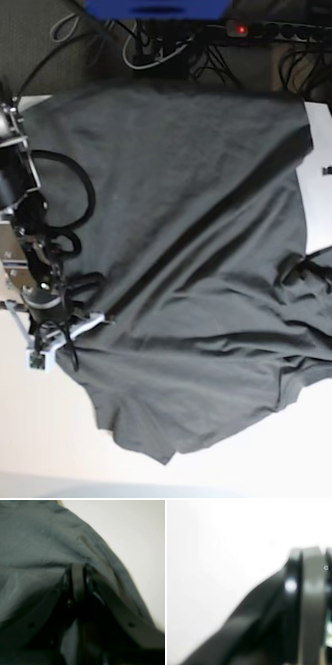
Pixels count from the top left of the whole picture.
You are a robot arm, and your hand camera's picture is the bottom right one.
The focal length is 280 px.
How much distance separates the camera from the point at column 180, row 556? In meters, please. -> 0.187 m.
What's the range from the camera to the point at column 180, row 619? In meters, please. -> 0.201 m.
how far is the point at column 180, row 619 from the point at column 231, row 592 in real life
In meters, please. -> 0.043 m.
